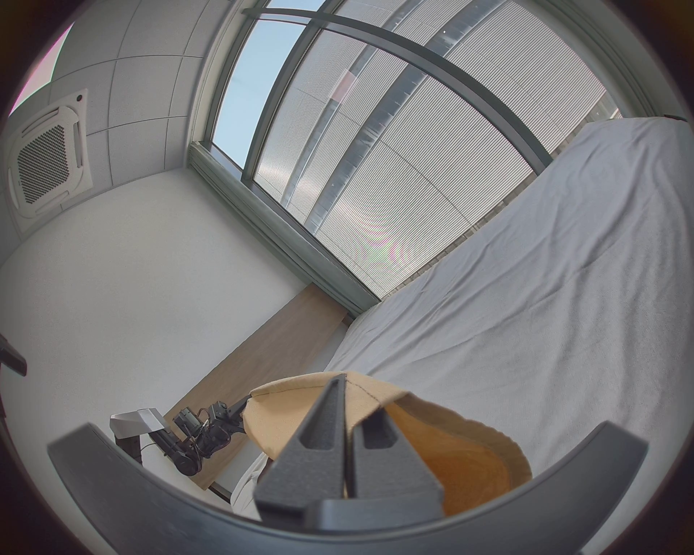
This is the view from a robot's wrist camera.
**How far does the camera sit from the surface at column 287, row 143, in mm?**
The camera is 1233 mm from the surface at column 287, row 143.

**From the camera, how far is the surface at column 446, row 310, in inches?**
Maybe 22.2 in.

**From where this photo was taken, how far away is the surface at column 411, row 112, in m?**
Somewhere near 0.805 m.

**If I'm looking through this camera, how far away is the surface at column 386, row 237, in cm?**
Roughly 123.1 cm.

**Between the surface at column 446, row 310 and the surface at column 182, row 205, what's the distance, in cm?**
213.3 cm

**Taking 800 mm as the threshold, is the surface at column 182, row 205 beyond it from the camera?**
Yes.

